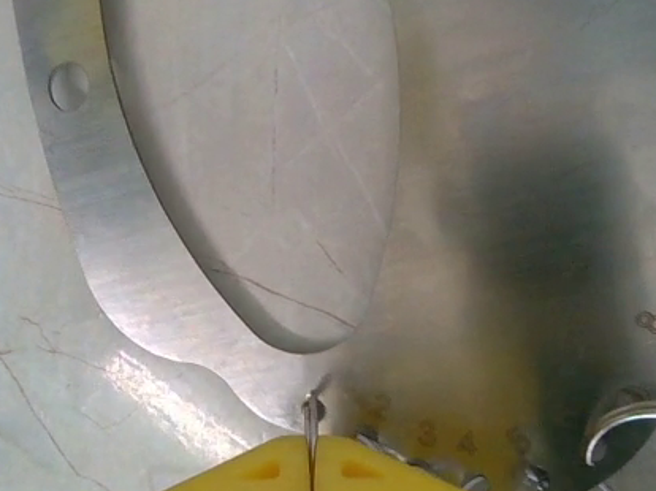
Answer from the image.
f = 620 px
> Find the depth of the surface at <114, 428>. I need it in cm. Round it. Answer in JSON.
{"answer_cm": 12}
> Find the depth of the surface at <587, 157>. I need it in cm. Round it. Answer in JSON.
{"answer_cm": 10}
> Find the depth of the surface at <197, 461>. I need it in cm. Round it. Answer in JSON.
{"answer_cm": 12}
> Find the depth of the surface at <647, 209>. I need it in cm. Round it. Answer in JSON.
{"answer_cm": 9}
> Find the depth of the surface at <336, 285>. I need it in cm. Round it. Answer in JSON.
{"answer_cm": 11}
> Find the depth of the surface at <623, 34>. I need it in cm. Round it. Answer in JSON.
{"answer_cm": 9}
